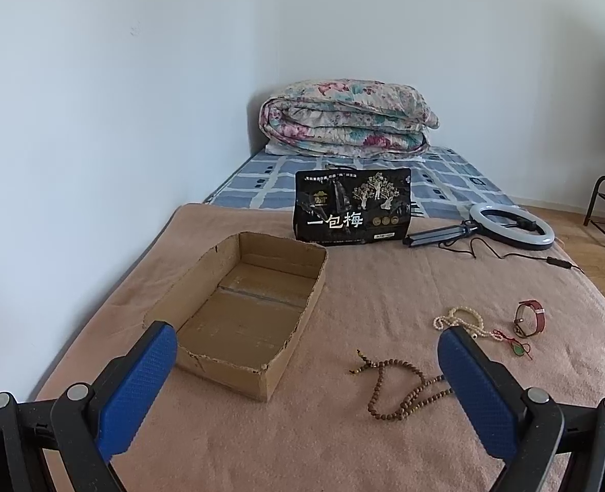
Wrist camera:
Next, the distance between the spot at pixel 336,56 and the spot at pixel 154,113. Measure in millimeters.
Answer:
1268 millimeters
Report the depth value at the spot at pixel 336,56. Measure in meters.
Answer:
1.474 meters
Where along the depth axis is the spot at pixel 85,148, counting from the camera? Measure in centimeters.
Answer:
39.0 centimeters
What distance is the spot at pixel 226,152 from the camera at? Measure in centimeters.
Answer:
102.3 centimeters
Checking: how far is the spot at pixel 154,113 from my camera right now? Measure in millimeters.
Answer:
568 millimeters
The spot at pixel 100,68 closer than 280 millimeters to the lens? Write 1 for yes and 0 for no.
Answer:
0
